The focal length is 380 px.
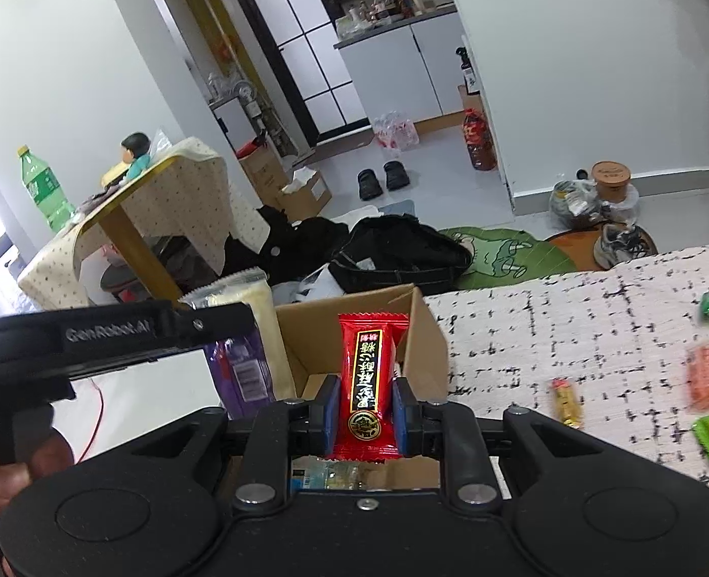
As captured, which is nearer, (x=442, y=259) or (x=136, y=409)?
(x=136, y=409)

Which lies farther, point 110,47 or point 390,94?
point 390,94

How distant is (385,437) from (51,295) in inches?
29.82

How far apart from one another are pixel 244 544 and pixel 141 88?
1.71m

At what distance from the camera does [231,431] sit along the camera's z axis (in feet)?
0.28

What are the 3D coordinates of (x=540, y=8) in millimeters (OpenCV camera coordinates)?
(551, -851, 805)

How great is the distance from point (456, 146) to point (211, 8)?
2339mm

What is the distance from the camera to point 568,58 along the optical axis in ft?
2.90

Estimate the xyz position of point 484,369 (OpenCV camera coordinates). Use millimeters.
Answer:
(121, 75, 335)

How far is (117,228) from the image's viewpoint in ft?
2.62

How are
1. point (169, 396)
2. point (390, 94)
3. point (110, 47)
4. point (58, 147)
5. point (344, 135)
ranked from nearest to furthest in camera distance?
point (169, 396), point (110, 47), point (58, 147), point (390, 94), point (344, 135)

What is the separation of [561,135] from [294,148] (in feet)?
7.91

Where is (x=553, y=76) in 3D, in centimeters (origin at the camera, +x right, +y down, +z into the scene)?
(62.5, -68.0, 94.5)

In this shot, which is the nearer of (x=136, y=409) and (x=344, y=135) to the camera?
(x=136, y=409)

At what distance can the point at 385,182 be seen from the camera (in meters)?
1.93

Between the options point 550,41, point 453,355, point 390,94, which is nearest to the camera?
point 453,355

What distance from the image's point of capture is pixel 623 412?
232 mm

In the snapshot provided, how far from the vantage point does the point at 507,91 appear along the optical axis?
1.04m

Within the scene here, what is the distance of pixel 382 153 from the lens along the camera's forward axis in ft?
7.58

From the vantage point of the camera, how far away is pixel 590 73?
2.902ft

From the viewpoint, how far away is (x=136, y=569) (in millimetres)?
34

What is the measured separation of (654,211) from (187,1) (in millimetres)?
3454

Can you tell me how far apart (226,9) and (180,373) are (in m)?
3.16
